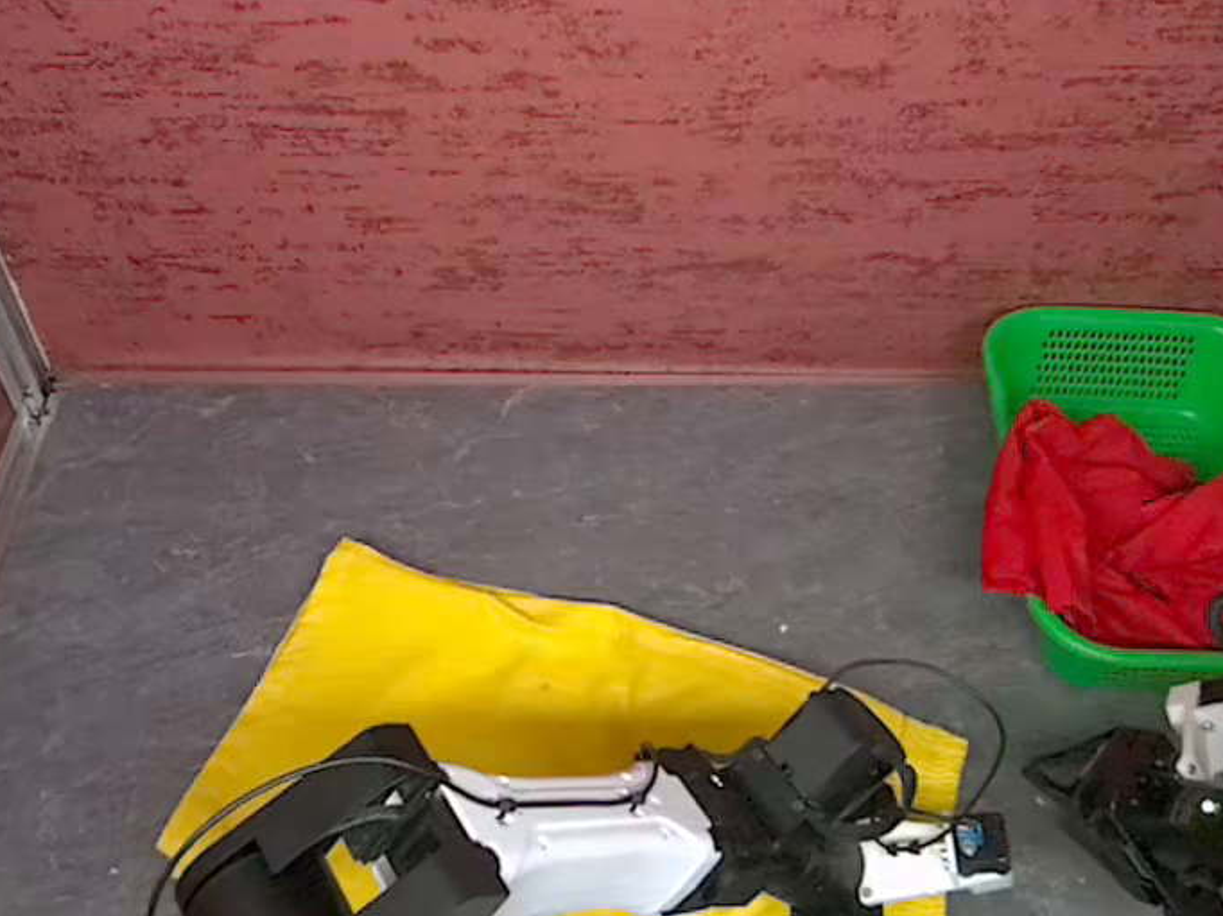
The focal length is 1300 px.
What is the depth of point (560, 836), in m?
0.562
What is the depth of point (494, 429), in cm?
120.3
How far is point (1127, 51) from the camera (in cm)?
100.1
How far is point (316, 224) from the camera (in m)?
1.129
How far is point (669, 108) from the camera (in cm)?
104.0
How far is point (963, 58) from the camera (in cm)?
100.3
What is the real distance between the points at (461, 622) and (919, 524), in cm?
41.2
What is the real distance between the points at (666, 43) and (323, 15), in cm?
26.0
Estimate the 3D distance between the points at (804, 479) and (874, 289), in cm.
19.0
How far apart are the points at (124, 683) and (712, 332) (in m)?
0.604
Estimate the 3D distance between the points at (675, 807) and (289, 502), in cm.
59.9
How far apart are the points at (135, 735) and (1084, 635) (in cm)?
71.6
